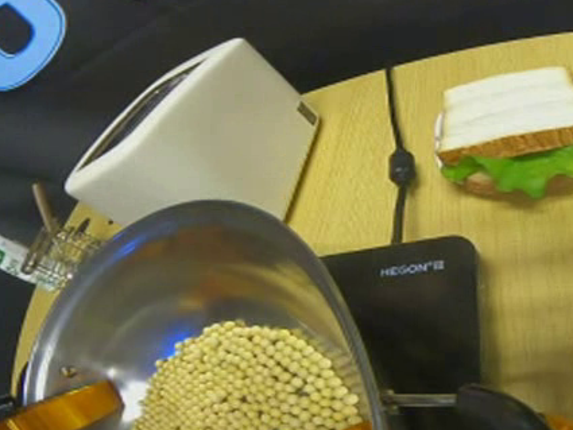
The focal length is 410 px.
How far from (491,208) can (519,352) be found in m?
0.101

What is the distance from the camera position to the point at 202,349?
9.55 inches

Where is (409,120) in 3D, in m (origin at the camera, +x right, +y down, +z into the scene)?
(0.097, -0.093, 0.329)

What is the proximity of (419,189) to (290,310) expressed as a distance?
126 millimetres

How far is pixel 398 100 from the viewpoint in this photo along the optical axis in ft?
1.201

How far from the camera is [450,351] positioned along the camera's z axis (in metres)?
0.148

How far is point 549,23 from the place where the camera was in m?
0.448

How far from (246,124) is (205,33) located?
0.468 m

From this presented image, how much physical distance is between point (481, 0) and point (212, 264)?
54.3 centimetres

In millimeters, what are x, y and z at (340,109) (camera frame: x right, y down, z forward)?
(48, -126, 418)

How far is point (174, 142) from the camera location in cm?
25.8

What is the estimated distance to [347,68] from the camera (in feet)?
2.067

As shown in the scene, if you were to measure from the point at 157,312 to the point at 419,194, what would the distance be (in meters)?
0.200

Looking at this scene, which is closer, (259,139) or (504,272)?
(504,272)

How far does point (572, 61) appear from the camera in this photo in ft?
0.904

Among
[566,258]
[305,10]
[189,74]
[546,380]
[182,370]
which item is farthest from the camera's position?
[305,10]

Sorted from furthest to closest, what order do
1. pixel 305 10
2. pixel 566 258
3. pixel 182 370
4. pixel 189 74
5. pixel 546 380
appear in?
1. pixel 305 10
2. pixel 189 74
3. pixel 182 370
4. pixel 566 258
5. pixel 546 380

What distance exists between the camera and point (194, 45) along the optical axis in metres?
0.665

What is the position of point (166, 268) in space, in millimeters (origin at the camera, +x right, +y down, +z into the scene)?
(-80, 33, 249)

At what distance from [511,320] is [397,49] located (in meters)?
0.555

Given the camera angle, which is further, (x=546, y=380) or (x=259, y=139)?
(x=259, y=139)

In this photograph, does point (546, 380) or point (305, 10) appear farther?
point (305, 10)

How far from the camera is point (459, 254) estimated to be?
0.176 metres
